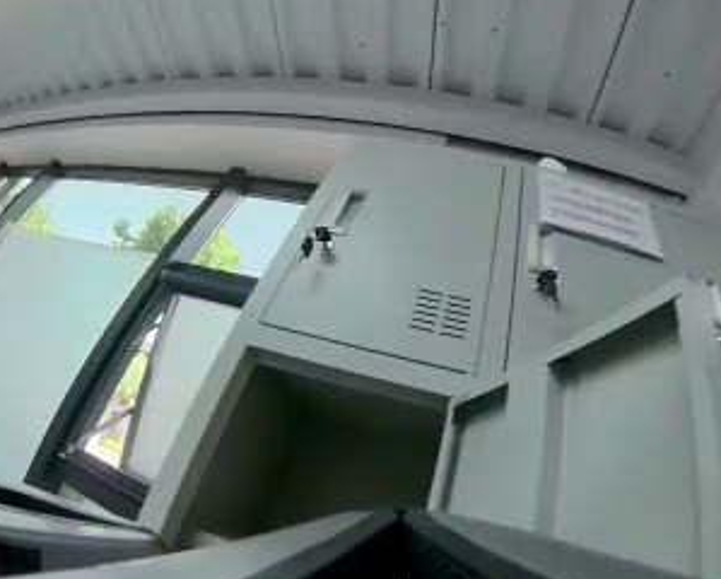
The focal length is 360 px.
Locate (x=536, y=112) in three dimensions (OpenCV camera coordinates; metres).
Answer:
(0.740, -0.790, 1.413)

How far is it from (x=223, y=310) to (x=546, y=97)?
161.4cm

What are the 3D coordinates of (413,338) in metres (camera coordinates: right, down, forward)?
(0.059, 0.055, 0.400)

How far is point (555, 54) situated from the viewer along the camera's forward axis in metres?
1.221

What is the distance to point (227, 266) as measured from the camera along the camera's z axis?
1594 millimetres

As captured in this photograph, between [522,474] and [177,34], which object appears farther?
[177,34]

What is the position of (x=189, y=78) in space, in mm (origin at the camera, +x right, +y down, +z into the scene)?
(-948, -1161, 1827)

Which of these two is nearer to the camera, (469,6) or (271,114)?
(469,6)

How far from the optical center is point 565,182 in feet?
1.836

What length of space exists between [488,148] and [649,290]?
3.936ft

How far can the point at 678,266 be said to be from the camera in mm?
442

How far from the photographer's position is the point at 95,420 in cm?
114.0

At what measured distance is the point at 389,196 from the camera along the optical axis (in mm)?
559

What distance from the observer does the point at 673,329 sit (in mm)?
153

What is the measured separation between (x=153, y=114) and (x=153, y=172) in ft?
1.103

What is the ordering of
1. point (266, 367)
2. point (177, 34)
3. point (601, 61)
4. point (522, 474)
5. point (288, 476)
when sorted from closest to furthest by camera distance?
point (522, 474) → point (266, 367) → point (288, 476) → point (601, 61) → point (177, 34)

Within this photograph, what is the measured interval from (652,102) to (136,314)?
2.239 metres

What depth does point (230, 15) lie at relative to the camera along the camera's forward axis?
1.512m

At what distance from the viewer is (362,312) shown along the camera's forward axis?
0.428m

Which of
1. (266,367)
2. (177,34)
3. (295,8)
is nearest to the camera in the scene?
(266,367)

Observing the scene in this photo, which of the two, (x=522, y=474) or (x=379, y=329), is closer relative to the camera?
(x=522, y=474)

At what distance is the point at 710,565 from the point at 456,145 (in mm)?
1589

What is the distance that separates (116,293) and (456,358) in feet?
5.319
